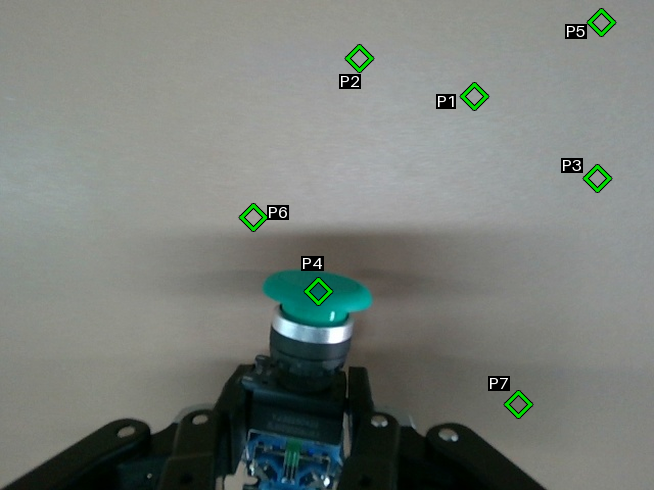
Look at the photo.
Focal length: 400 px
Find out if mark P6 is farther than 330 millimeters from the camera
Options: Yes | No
No
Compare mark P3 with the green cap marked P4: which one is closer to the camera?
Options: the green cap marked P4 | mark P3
the green cap marked P4
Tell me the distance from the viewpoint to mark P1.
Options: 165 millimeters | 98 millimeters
165 millimeters
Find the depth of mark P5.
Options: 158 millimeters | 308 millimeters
158 millimeters
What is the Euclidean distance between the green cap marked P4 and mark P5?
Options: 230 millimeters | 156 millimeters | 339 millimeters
156 millimeters
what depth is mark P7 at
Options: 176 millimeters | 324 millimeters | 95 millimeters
176 millimeters
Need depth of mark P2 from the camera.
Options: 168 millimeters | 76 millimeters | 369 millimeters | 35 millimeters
168 millimeters
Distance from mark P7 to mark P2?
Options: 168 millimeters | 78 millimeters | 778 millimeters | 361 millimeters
168 millimeters
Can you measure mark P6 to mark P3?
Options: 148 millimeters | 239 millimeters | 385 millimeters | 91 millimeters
148 millimeters
